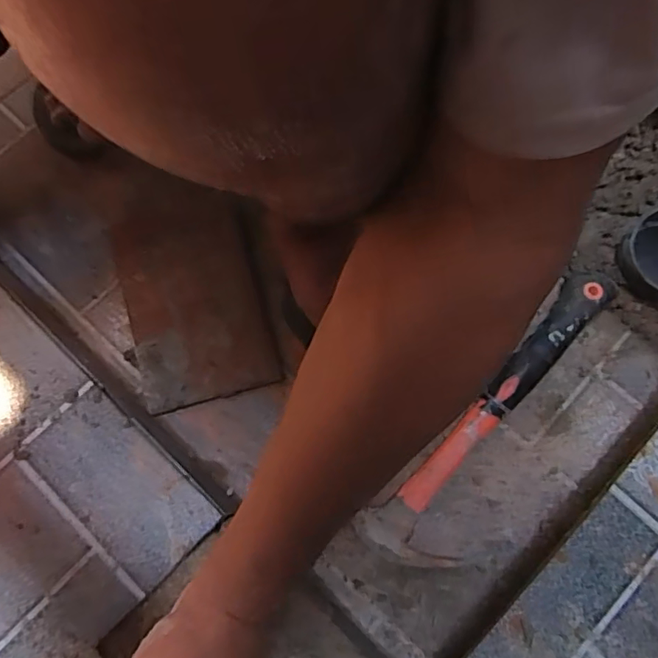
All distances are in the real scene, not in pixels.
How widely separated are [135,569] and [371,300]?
0.953 ft

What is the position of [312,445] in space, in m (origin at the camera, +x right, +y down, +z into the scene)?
(-0.008, 0.057, 0.268)

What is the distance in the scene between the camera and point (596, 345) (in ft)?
1.755

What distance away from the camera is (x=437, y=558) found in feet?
1.510

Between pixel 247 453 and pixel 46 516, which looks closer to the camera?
pixel 46 516

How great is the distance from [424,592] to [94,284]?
16.81 inches

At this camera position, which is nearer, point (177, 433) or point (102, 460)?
point (102, 460)

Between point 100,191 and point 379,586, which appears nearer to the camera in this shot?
point 379,586

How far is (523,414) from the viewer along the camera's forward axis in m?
0.517

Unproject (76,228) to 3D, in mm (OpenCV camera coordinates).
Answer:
(-258, -101, 583)

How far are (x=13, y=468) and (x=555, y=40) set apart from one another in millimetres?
452

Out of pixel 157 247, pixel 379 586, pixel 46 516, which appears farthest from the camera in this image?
pixel 157 247

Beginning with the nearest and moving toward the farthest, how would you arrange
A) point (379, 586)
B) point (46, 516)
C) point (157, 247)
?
point (46, 516) < point (379, 586) < point (157, 247)

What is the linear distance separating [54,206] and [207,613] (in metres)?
0.473

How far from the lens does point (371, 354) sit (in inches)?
10.04

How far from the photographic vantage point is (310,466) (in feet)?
0.875

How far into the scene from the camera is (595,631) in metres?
0.385

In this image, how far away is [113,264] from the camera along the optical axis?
0.569 meters

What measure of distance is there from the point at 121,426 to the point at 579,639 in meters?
0.378

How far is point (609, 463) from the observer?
49.8 centimetres

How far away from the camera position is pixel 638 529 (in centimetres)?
40.6

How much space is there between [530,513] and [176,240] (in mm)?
431

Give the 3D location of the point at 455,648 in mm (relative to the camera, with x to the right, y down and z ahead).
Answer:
(109, 274, 457)
